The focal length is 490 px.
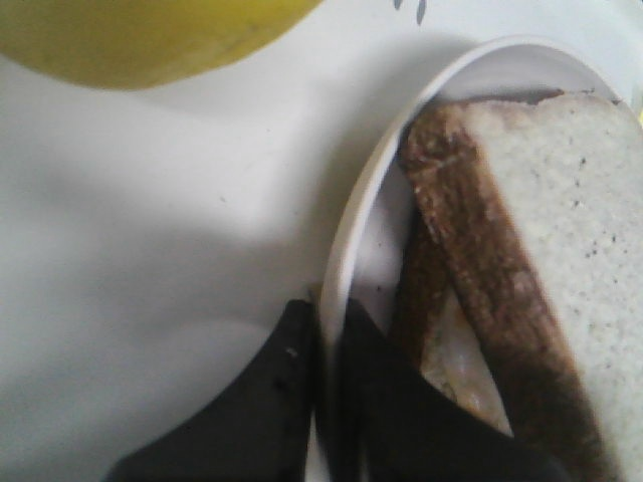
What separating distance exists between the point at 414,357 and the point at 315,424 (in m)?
0.04

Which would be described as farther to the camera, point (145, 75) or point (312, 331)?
point (312, 331)

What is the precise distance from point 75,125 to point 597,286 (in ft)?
0.44

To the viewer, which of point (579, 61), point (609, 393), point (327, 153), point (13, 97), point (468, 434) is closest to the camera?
point (468, 434)

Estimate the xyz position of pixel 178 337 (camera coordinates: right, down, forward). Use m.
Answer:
(-0.035, 0.029, 0.121)

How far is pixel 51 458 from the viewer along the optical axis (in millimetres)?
103

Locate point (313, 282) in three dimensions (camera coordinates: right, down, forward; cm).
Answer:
(-0.3, 1.9, 14.9)

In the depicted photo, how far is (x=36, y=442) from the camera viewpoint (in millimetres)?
101

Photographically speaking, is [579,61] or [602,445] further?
[579,61]

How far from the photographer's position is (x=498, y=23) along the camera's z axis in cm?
22.3

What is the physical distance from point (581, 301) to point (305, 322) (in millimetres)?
71

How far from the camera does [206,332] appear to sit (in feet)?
0.41

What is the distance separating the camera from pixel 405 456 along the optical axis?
6.1cm

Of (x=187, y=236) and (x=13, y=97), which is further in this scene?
(x=187, y=236)

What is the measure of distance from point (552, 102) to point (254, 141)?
93mm

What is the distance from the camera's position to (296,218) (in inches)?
5.76

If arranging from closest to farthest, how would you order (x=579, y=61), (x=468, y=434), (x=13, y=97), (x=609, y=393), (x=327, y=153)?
(x=468, y=434) < (x=13, y=97) < (x=609, y=393) < (x=327, y=153) < (x=579, y=61)

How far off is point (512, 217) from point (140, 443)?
102mm

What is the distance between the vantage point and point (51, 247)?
0.342 feet

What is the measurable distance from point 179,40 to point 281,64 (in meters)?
0.07

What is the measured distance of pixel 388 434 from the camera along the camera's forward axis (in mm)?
65

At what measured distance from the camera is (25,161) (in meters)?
0.10

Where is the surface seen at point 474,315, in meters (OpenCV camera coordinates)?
(0.037, 0.024, 0.122)
